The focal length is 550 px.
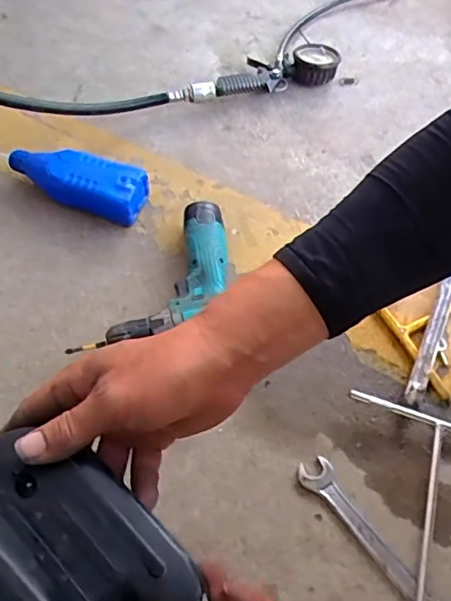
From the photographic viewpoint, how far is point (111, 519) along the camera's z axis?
0.966ft

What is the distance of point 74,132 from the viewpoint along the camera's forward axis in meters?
0.78

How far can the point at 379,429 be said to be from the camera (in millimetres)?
596

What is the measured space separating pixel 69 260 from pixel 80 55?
0.39 meters

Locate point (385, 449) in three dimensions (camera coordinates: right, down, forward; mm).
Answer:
(166, 155, 586)

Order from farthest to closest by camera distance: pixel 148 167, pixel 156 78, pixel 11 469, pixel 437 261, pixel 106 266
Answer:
pixel 156 78 > pixel 148 167 > pixel 106 266 > pixel 437 261 > pixel 11 469

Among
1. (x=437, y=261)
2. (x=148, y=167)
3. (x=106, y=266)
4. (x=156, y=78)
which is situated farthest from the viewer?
(x=156, y=78)

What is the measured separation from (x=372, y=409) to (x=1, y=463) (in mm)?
411

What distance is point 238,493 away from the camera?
551 millimetres

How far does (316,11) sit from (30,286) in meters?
0.70

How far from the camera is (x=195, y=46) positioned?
35.23 inches

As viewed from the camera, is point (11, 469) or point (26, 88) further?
point (26, 88)

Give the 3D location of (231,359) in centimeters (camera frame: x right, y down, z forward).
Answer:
(0.3, 3.3, 31.1)

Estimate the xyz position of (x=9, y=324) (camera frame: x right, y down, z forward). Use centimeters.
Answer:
(-24.7, 2.8, 62.1)

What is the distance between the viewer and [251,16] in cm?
95.7

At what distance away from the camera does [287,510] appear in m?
0.55

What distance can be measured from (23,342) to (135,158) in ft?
1.04

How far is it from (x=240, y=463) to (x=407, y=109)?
613 mm

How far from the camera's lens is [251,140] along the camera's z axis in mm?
804

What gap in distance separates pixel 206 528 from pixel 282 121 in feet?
1.90

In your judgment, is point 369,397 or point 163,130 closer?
point 369,397

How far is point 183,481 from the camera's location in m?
0.55

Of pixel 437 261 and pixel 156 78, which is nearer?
pixel 437 261
